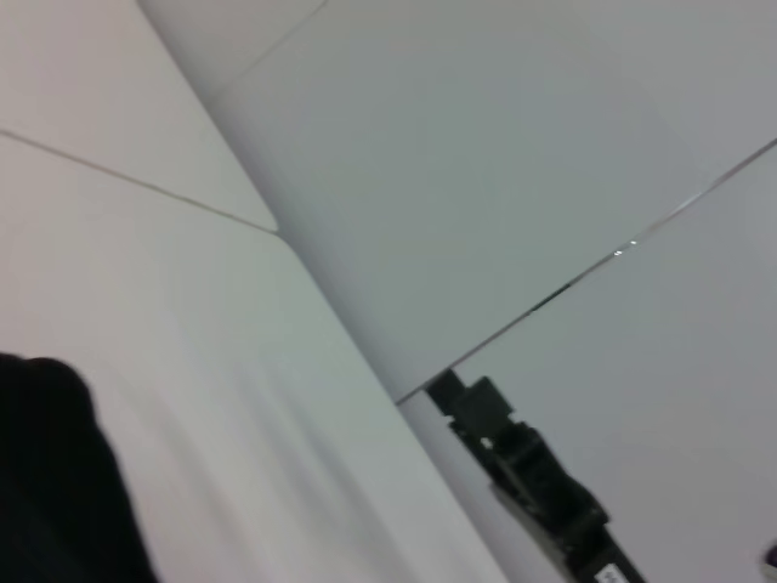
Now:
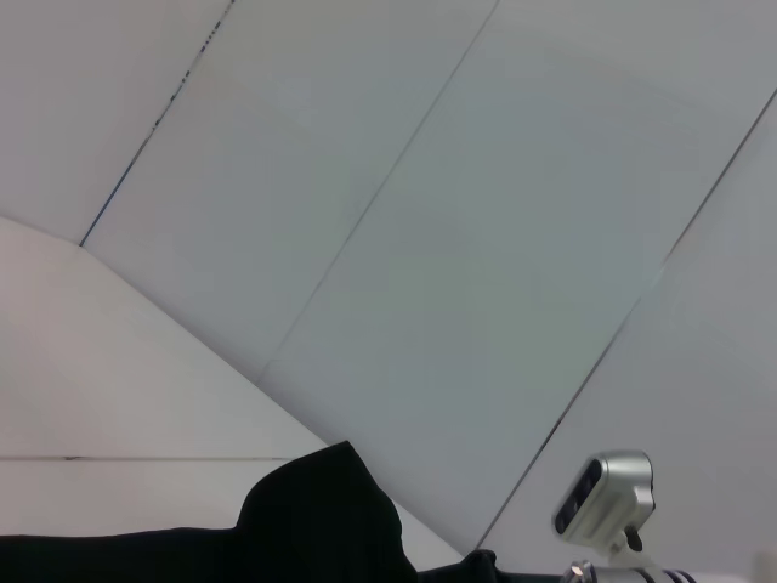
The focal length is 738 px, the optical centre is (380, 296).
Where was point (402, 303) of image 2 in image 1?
[427, 57]
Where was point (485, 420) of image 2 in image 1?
[476, 246]
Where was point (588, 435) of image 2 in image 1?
[599, 308]
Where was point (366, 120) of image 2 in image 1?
out of view
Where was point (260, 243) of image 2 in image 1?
out of view
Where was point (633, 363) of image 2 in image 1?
[697, 239]
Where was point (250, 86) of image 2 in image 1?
out of view
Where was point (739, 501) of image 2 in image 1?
[753, 449]
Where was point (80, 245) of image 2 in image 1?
out of view
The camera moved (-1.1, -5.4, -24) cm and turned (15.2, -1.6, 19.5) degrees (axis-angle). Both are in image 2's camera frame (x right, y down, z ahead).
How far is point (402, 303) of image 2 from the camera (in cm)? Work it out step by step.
In image 1: (427, 57)
Lens distortion: small
Corrected for the turn = (427, 57) rotated by (-15.2, 1.6, -19.5) degrees = (398, 252)
Parallax in y = 252 − 303 = -51 px
Pixels from centre = 252 − 296 = -44 px
Depth = (focal length × move down − pixels from centre × move ahead) / parallax = (738 × (-5.4) − (-44) × (-24)) / (-51) = (-3985.2 − 1056) / (-51) = -5041.2 / (-51) = 98.8 cm
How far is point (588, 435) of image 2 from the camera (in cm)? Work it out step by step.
In image 1: (599, 308)
Lens distortion: small
Corrected for the turn = (599, 308) rotated by (-15.2, 1.6, -19.5) degrees = (652, 425)
Parallax in x = 652 − 588 = 64 px
Pixels from centre = 652 − 380 = 272 px
Depth = (focal length × move right − pixels from centre × move ahead) / parallax = (738 × (-1.1) − 272 × (-24)) / 64 = (-811.8 − (-6528)) / 64 = 5716.2 / 64 = 89.3 cm
